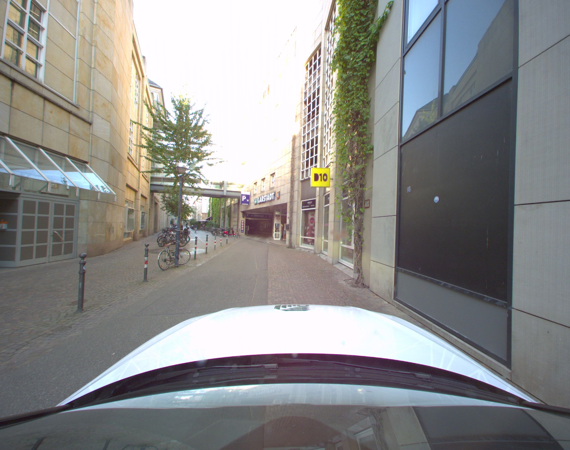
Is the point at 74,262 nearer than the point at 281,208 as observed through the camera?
Yes

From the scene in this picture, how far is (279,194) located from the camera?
1717 centimetres

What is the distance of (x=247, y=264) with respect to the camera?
863 centimetres

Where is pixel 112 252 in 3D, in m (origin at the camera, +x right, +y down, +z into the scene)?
(-8.62, 1.39, 10.43)

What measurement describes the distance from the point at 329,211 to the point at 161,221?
37.0m

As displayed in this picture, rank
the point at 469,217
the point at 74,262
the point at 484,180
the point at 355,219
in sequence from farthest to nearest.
the point at 74,262 → the point at 355,219 → the point at 469,217 → the point at 484,180

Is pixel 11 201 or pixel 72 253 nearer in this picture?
pixel 11 201

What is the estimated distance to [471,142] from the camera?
2.63 m

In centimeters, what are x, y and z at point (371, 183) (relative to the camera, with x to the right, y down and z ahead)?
(205, -99, 533)

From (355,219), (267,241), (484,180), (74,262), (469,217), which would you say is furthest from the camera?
(267,241)

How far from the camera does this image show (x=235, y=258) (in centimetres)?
997

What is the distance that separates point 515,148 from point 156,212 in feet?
115

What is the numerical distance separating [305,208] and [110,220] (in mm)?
10507

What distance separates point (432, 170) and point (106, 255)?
12.3m

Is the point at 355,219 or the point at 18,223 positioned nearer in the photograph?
the point at 355,219

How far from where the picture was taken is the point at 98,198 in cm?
918

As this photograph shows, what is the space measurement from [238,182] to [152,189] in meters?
9.07

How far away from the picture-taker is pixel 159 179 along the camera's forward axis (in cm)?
2302

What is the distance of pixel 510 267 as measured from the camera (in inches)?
84.3

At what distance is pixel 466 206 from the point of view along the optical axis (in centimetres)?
269

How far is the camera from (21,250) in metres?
6.71

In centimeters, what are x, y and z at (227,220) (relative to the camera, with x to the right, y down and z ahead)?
(-1059, -64, 3685)

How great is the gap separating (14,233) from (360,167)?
35.2ft
